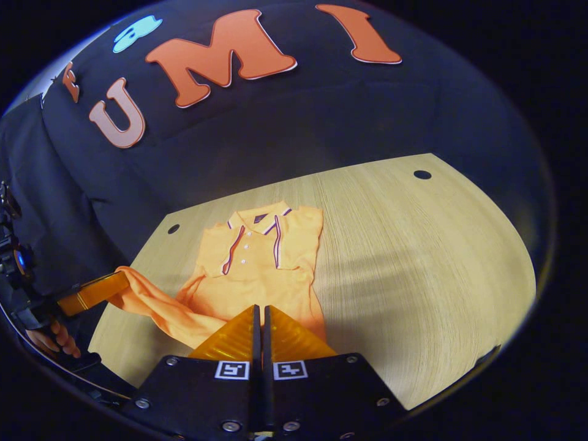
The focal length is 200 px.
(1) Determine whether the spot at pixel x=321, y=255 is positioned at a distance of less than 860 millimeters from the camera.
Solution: Yes
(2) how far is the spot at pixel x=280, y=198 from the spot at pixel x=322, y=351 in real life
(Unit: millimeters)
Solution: 498 millimeters
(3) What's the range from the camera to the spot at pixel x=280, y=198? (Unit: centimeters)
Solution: 55.3 centimeters
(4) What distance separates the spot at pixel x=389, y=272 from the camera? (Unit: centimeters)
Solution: 28.0 centimeters
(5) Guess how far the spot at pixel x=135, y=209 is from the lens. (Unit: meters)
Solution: 0.610 meters
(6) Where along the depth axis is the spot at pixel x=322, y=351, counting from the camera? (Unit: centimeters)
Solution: 8.1 centimeters
